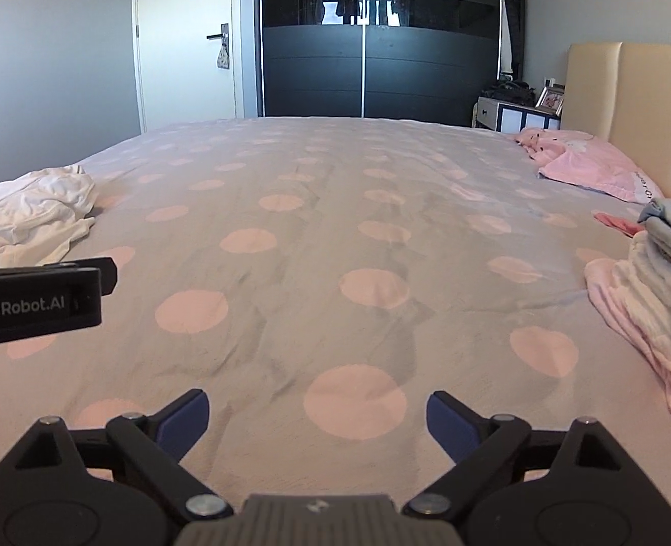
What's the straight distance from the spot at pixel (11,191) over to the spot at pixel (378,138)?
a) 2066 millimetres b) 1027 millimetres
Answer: b)
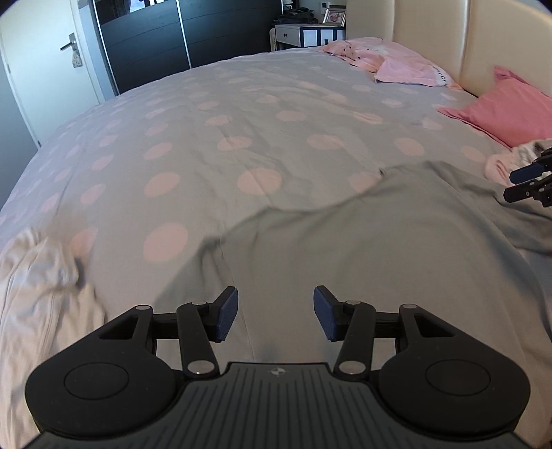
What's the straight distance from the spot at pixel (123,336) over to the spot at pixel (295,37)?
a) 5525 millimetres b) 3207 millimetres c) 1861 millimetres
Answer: c)
